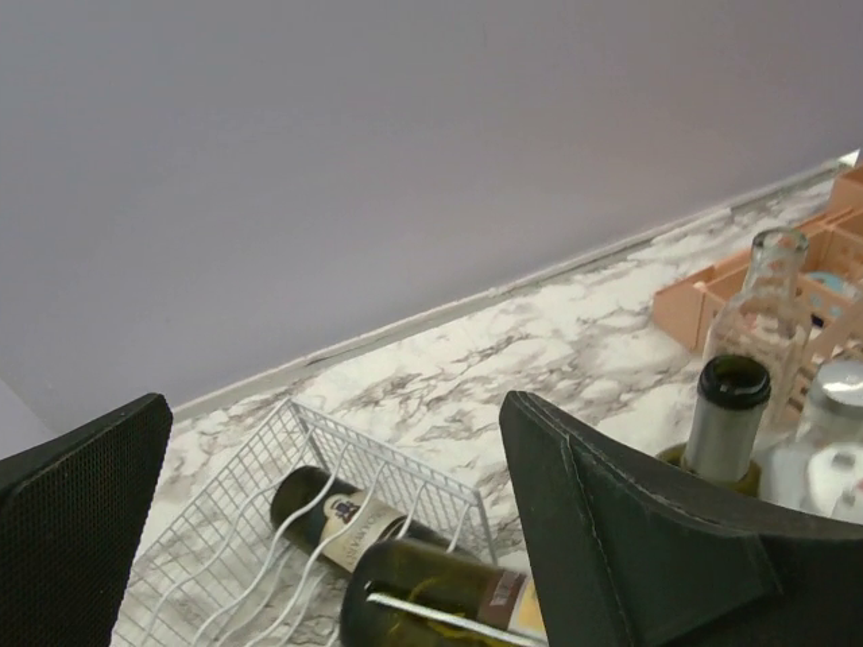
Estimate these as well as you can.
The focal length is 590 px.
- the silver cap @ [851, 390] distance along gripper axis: 9 centimetres
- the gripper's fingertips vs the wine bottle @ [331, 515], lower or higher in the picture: higher
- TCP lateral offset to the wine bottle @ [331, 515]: left by 2 centimetres
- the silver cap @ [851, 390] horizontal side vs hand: right
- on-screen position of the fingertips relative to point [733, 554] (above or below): above
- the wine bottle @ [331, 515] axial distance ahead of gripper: 12 centimetres
